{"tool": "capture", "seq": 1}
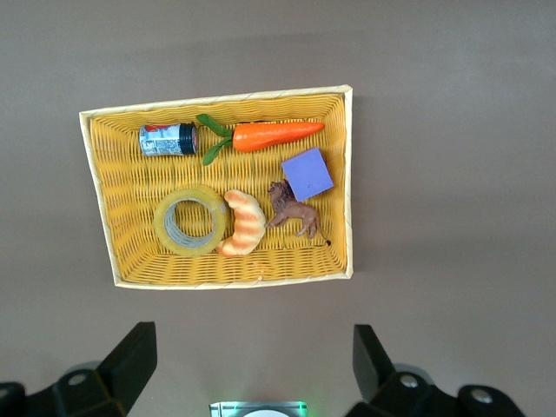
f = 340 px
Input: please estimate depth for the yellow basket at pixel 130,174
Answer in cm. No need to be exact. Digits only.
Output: 56
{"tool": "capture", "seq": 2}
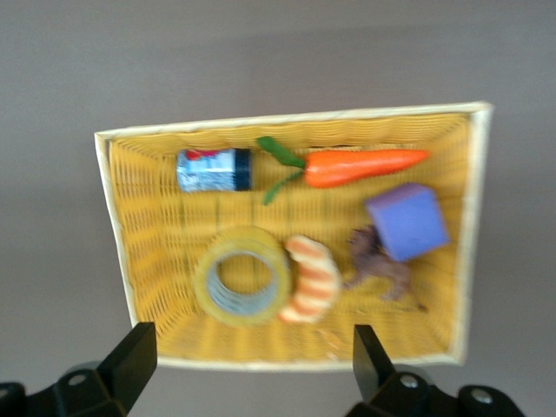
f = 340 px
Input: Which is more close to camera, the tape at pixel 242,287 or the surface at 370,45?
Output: surface at 370,45
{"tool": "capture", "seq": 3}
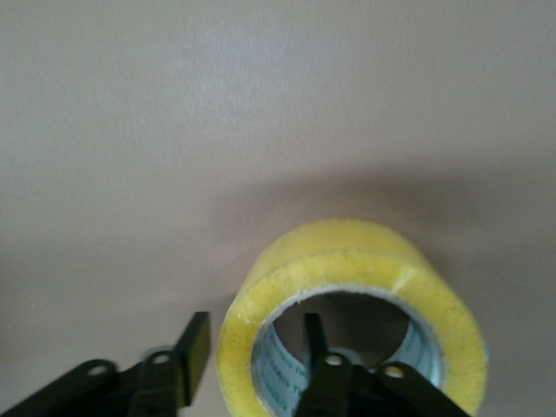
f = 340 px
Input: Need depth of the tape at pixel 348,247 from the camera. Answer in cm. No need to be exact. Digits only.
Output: 13
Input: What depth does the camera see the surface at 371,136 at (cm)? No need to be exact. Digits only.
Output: 17
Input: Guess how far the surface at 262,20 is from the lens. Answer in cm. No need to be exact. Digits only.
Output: 17
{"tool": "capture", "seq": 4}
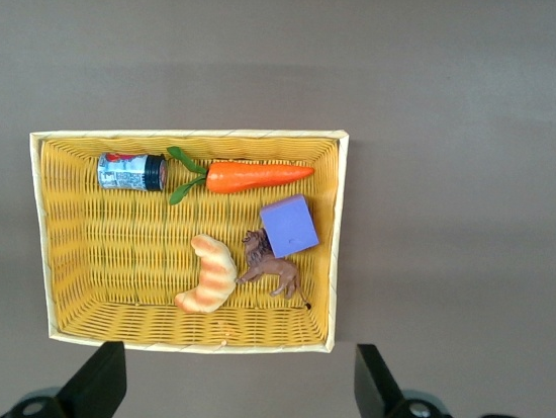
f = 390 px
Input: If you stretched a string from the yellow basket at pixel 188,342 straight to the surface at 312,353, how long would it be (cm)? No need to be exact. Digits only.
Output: 19
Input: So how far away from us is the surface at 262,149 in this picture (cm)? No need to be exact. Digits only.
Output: 51
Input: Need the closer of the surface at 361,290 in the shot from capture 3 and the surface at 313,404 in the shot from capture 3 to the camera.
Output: surface at 313,404 in the shot from capture 3
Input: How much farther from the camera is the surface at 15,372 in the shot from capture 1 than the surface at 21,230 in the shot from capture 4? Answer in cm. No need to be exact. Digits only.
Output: 10
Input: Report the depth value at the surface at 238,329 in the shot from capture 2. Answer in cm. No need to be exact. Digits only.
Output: 44
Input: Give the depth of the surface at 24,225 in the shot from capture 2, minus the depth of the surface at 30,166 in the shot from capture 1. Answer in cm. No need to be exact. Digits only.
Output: -13
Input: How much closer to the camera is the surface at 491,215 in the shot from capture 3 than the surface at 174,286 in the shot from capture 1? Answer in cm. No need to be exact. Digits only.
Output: 38
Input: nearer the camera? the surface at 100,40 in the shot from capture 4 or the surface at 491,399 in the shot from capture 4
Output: surface at 100,40 in the shot from capture 4
